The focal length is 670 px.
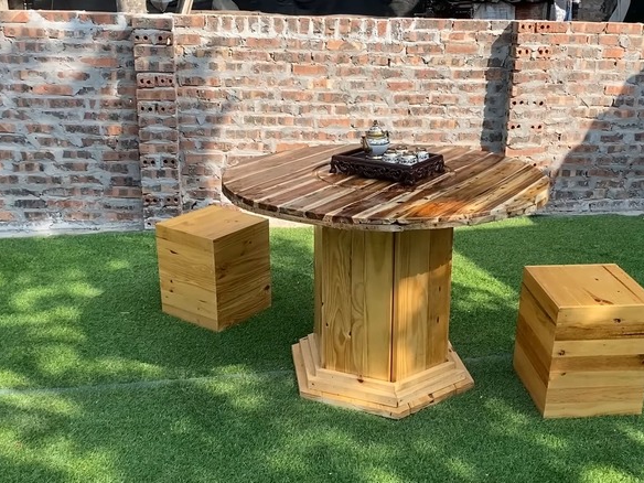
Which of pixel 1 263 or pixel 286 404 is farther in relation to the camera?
pixel 1 263

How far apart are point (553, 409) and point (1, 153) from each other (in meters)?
3.66

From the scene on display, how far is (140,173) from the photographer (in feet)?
14.7

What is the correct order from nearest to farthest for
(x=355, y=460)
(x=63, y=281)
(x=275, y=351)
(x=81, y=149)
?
(x=355, y=460) → (x=275, y=351) → (x=63, y=281) → (x=81, y=149)

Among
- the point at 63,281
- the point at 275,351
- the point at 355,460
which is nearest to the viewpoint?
the point at 355,460

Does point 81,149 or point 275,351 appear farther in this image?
point 81,149

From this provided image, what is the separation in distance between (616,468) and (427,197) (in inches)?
42.8

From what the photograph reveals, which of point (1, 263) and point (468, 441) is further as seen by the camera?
point (1, 263)

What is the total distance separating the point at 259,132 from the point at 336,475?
2.86m

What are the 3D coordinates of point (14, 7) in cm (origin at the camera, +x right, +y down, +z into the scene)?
(-296, -226, 657)

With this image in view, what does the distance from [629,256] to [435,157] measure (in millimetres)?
2051

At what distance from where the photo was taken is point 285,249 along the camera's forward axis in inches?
166

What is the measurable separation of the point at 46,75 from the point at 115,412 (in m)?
2.59

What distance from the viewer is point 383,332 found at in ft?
8.35

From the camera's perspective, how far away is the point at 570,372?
94.4 inches

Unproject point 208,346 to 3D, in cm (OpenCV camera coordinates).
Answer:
(-50, 47, 301)

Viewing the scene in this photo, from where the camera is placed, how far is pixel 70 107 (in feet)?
14.2

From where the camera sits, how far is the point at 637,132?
4.76 m

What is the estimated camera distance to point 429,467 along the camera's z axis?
2220 millimetres

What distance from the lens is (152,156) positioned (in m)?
4.39

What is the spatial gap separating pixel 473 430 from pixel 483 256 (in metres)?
1.81

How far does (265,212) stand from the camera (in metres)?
2.22

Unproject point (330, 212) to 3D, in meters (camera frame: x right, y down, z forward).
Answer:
(0.03, -0.09, 2.10)
